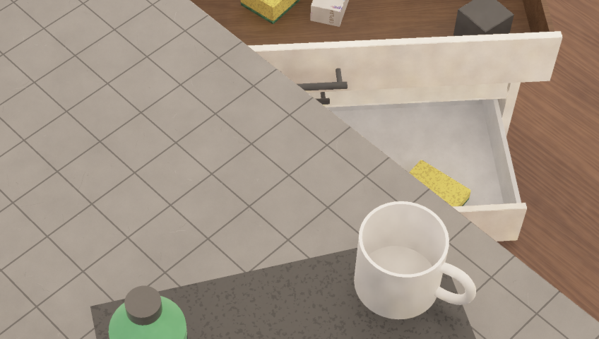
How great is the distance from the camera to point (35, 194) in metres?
1.215

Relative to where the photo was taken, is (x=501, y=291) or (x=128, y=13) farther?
(x=128, y=13)

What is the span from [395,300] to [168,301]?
0.222 metres

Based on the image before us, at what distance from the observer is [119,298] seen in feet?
3.760

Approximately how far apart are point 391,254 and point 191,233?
0.201 m

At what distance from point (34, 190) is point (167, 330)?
0.299 meters

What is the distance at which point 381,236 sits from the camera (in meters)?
1.161

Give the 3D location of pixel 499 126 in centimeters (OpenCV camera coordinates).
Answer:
(35.3, -7.5, 210.6)

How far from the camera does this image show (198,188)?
1224mm

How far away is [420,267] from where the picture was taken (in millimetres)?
1168

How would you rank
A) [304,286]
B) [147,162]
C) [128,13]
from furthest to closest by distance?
1. [128,13]
2. [147,162]
3. [304,286]

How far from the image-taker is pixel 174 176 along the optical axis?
1232 mm

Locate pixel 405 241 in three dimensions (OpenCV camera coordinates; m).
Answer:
(0.104, 0.071, 1.173)

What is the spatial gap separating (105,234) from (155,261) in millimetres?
61

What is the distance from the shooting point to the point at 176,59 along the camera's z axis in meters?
1.326

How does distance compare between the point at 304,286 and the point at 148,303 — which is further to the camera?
the point at 304,286

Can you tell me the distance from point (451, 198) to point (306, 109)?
2.743 ft

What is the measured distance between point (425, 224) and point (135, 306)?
1.007ft

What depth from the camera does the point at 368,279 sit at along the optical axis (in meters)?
1.106

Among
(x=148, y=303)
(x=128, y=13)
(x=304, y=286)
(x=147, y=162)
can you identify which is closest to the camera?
(x=148, y=303)

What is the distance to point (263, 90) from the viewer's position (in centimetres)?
130.3

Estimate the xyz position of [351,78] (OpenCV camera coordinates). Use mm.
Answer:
(77, -135, 1762)
